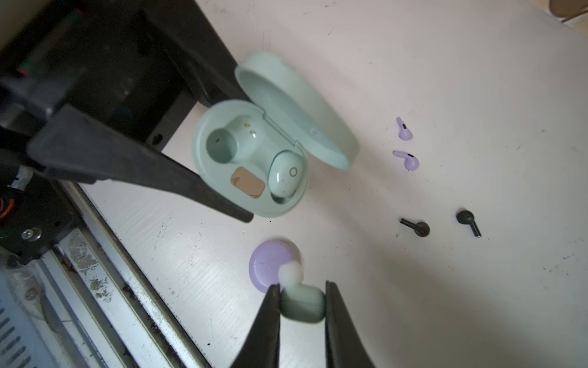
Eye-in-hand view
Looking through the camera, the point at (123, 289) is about 22 centimetres away.
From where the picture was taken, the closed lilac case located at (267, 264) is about 21 centimetres away.
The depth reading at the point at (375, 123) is 28 centimetres.
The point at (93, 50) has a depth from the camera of 8 centimetres.
